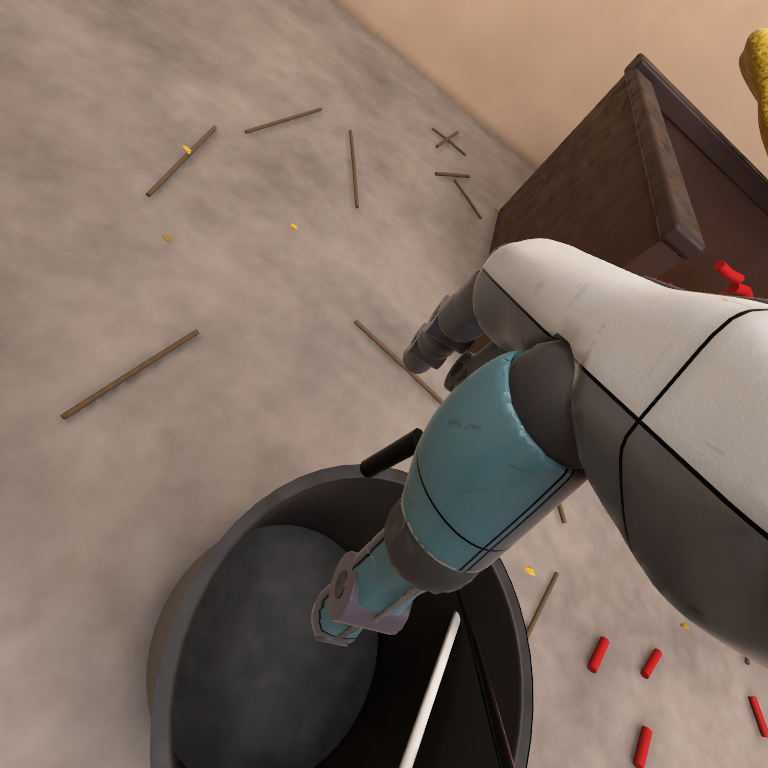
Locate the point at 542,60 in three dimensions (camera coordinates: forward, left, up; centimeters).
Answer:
(153.8, -56.8, 115.9)

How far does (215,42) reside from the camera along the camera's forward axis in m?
1.117

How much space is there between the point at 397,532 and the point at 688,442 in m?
0.078

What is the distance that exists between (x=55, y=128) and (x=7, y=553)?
727mm

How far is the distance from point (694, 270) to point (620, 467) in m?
1.688

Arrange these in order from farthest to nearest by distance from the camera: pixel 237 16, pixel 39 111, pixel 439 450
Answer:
pixel 237 16, pixel 39 111, pixel 439 450

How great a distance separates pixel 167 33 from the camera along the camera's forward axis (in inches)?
40.88

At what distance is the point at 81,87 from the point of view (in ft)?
2.754

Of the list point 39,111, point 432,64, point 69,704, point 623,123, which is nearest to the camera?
point 69,704

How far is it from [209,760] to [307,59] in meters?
1.636

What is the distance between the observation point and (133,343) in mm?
669

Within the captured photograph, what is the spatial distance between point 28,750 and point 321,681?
31.3cm

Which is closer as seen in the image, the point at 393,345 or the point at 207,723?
the point at 207,723

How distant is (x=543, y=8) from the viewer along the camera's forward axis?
1.436m

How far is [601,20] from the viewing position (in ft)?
4.655

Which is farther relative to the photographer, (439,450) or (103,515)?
(103,515)

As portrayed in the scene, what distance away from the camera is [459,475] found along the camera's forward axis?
0.102 m

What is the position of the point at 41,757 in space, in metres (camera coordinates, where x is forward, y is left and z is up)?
(0.438, 0.349, -0.381)

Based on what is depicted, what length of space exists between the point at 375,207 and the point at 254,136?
332 mm

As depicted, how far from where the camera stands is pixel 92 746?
1.504 feet

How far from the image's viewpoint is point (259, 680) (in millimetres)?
546

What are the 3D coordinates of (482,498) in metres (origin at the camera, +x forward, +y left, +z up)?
(0.100, -0.023, -0.027)
